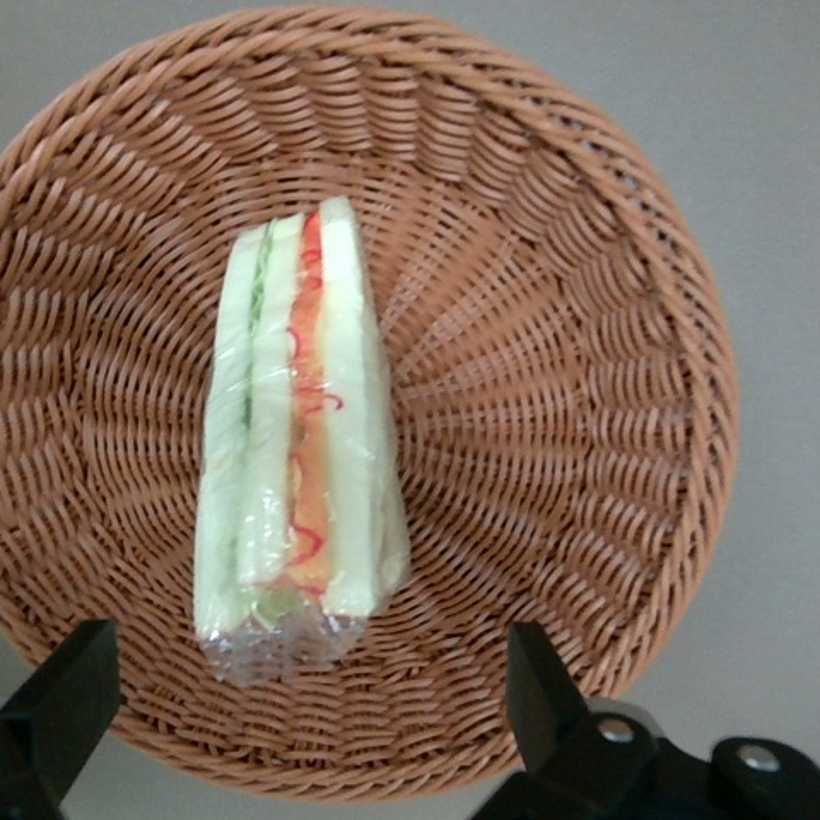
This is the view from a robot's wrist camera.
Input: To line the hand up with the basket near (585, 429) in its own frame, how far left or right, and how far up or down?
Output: Go 10.3 centimetres right and 2.9 centimetres up.
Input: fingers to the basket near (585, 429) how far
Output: It's 15.8 centimetres.
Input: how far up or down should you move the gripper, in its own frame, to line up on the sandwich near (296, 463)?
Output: The sandwich near (296, 463) is 3.6 centimetres up.
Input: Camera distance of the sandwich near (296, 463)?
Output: Approximately 18.2 centimetres.
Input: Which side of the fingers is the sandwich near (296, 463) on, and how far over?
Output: Roughly 0.7 centimetres left.
